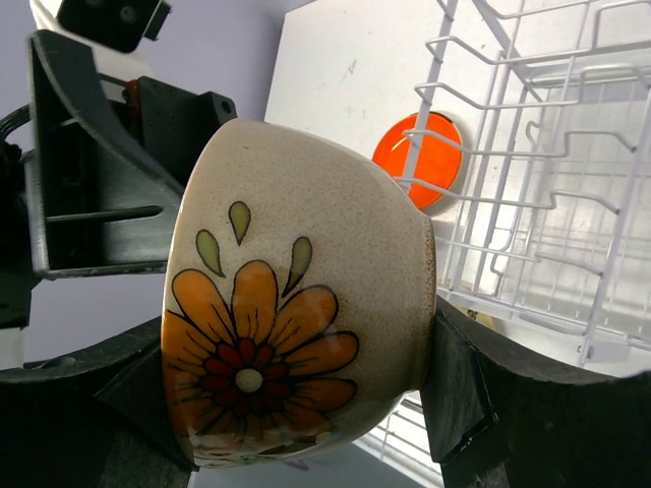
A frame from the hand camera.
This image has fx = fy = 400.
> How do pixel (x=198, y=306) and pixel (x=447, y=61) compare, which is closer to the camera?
pixel (x=198, y=306)
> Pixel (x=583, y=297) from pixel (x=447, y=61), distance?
15.3 in
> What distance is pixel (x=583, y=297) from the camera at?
17.4 in
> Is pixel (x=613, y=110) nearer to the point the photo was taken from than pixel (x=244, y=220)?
no
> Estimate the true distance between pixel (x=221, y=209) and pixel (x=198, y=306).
0.9 in
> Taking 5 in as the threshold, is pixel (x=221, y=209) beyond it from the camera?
no
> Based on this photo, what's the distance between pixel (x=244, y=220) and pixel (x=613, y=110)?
20.1 in
